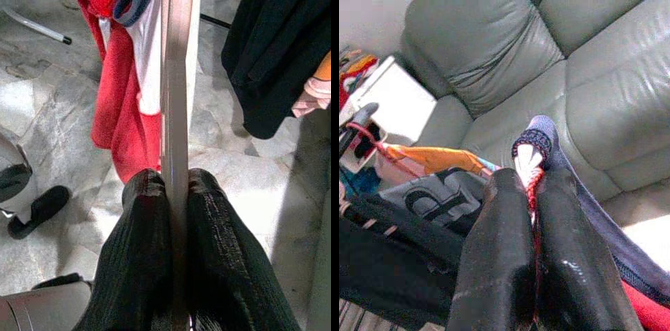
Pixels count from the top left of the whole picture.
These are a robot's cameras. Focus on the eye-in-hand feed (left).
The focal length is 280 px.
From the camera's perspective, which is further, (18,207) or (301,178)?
(301,178)

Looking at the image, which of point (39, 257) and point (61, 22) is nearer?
point (39, 257)

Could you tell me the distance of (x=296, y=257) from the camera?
2.734 ft

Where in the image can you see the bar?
(176, 102)

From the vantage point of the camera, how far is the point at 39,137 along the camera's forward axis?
33.69 inches

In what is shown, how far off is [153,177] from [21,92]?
0.99m

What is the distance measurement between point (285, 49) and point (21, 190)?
2.074ft

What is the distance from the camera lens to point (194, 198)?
7.3 cm

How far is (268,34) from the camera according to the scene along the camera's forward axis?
2.098 feet

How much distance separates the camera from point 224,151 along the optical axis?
3.037 ft

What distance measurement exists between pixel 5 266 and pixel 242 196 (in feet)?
2.29

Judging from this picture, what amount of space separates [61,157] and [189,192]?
0.83 meters

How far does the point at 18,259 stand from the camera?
715 mm

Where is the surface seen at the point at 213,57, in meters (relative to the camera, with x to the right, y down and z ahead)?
(0.176, -0.399, 1.033)

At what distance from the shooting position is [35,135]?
33.75 inches

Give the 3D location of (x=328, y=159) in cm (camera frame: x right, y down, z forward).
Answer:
(53.5, -1.9, 94.1)

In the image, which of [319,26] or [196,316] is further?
[319,26]

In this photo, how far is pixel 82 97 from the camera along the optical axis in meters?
0.92
